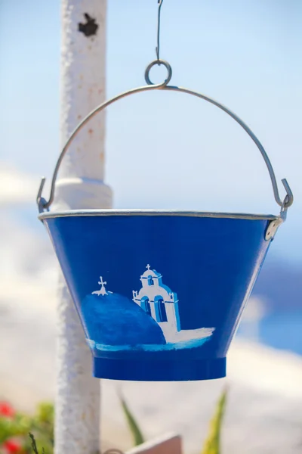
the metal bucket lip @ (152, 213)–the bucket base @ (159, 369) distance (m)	0.17
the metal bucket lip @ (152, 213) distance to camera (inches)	41
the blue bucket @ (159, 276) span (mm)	341
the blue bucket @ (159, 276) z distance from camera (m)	1.07
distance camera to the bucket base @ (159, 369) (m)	1.09
